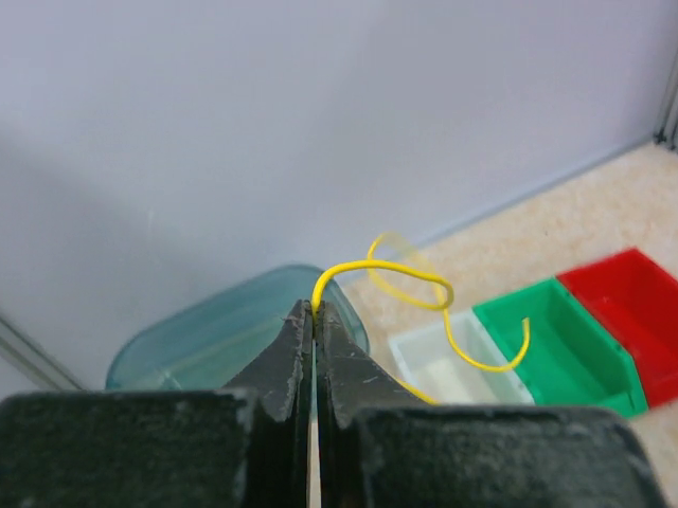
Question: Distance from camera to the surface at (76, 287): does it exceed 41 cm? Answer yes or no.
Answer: yes

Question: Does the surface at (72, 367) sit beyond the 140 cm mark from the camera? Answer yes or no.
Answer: no

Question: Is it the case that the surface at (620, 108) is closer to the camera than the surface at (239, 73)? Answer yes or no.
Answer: no

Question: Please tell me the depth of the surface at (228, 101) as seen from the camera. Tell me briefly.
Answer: Its depth is about 57.3 cm.

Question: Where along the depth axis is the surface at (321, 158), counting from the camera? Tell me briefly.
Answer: Close to 67.6 cm.

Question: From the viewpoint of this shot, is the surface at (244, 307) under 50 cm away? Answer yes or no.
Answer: no

